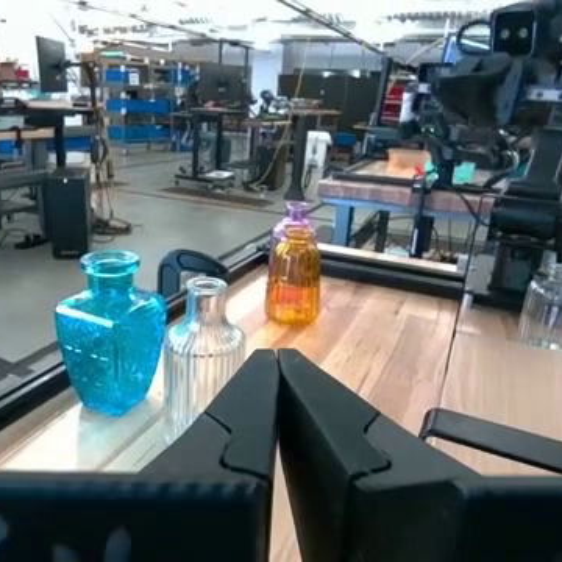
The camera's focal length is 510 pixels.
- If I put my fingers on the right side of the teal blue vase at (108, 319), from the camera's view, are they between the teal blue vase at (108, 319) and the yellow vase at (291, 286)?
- Yes
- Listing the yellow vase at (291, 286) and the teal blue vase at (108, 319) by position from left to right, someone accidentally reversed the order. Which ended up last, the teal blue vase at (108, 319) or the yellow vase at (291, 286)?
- The teal blue vase
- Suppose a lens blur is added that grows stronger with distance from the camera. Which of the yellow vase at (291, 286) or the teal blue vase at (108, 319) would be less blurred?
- The teal blue vase
